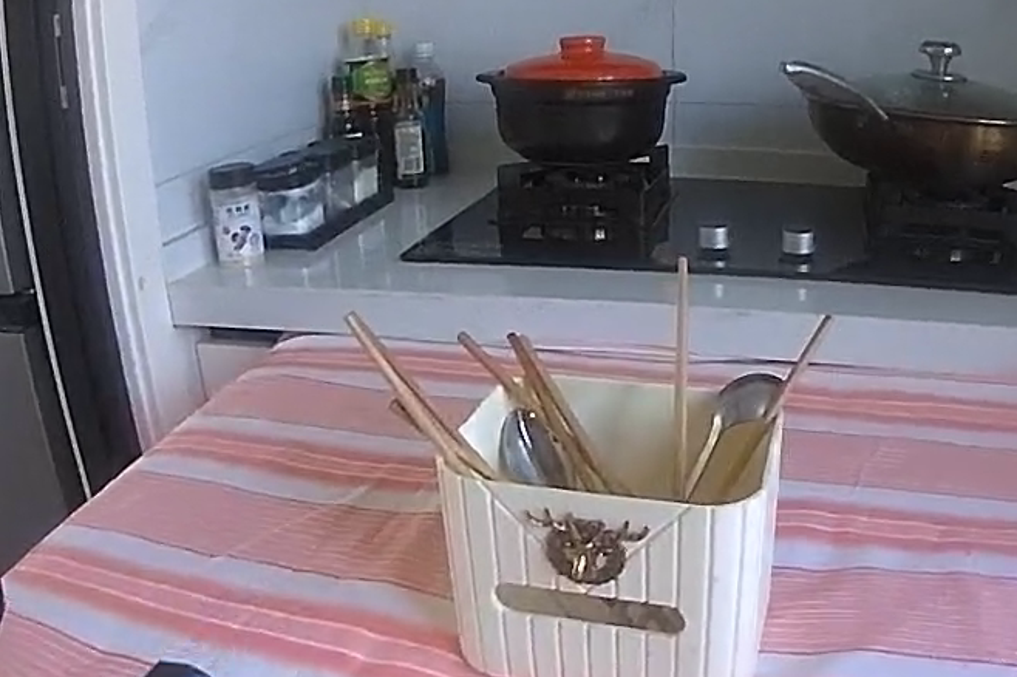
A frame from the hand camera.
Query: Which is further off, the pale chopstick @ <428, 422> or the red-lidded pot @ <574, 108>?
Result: The red-lidded pot is further.
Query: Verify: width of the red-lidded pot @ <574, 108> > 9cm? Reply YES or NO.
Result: YES
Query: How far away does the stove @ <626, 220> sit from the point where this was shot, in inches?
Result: That's 43.4in.
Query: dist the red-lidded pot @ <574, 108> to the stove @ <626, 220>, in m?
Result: Around 0.144m, point to point.
